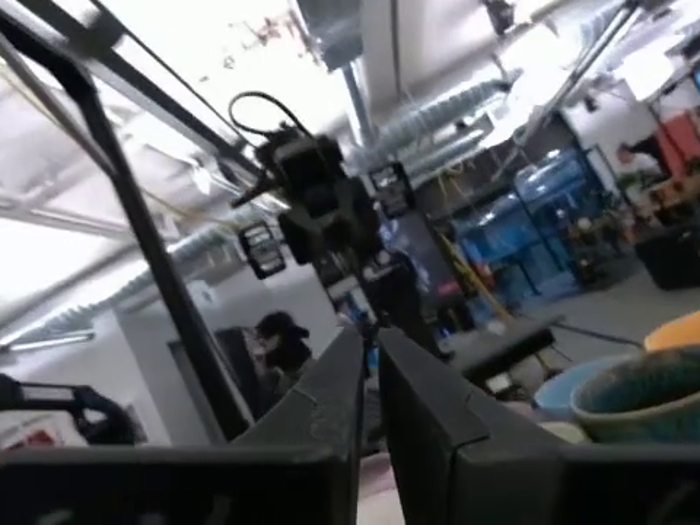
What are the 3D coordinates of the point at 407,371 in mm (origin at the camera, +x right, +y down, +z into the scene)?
(10, 19, 84)

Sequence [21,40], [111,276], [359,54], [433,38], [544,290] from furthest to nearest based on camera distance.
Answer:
[544,290]
[111,276]
[433,38]
[359,54]
[21,40]

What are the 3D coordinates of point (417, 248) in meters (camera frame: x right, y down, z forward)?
(0.183, -0.038, 1.304)

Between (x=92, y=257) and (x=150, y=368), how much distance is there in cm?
137.3

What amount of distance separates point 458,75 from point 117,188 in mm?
4661

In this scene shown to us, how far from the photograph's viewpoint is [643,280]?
5291 mm

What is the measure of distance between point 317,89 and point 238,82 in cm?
81.0

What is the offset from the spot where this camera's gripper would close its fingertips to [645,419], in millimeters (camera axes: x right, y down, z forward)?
(154, 65, 151)

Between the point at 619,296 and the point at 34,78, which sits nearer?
the point at 34,78

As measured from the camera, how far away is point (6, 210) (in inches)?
124.73

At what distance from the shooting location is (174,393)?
521.5cm

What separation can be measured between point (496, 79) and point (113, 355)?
5064 millimetres

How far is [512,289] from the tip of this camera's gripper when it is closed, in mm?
5735

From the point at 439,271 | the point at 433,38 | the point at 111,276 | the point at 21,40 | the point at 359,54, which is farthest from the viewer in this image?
the point at 111,276

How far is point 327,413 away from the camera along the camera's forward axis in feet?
0.218

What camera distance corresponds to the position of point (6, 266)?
415.4cm

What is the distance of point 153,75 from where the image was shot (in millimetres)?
1804

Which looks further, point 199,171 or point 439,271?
point 199,171

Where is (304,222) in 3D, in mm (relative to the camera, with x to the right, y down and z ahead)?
(-44, -37, 443)

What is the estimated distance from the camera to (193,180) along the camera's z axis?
438.1 centimetres

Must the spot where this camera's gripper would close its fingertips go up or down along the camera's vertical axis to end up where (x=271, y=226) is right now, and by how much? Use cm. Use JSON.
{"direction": "up", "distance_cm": 5.5}

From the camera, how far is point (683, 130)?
464.4cm

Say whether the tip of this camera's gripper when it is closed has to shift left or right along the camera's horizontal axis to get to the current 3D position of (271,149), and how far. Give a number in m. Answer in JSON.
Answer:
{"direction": "left", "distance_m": 0.091}

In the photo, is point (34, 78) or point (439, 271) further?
point (439, 271)

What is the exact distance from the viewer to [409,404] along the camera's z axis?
0.268ft

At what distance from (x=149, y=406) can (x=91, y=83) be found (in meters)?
4.832

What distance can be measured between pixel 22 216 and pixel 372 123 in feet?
10.379
